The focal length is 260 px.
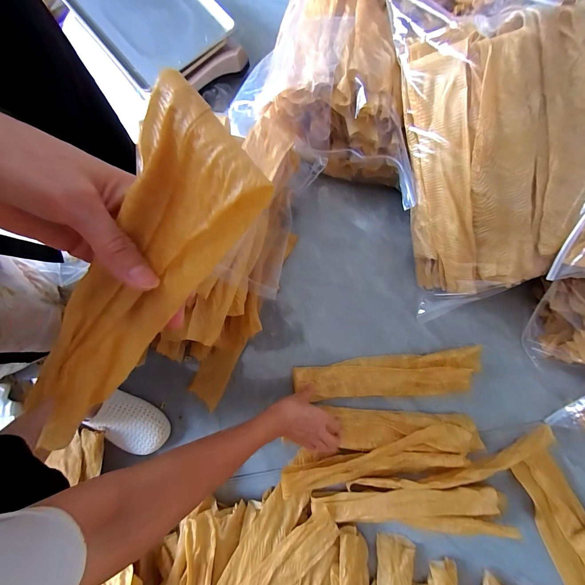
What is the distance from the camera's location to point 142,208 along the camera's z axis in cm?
15.4

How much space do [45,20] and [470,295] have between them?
63.9 cm

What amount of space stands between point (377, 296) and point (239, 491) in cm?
47.9

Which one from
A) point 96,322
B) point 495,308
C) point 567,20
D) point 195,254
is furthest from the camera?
point 495,308

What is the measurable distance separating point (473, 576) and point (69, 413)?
735 mm

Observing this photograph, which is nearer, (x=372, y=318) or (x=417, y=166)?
(x=417, y=166)

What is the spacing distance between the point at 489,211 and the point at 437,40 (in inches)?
9.86

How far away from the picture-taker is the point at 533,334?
546mm

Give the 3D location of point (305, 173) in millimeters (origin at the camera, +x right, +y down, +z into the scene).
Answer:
(24, -228, 505)

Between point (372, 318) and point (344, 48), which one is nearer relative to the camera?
point (344, 48)

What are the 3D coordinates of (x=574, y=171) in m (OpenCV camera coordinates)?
(0.410, -0.176, 0.385)

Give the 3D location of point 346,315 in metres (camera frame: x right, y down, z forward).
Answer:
(0.118, 0.049, 0.572)

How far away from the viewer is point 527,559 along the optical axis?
1.661ft

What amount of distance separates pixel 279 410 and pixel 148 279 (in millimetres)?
347

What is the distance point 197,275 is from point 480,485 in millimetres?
623

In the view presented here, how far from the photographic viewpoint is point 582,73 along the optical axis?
0.358 metres

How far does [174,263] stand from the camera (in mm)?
152

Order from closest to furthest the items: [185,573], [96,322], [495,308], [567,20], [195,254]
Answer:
[195,254], [96,322], [567,20], [185,573], [495,308]

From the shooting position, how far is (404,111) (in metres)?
0.427

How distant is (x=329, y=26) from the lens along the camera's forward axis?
432 millimetres

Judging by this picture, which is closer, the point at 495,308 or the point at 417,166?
the point at 417,166

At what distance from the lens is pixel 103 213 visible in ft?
0.447

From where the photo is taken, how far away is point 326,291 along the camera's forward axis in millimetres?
580
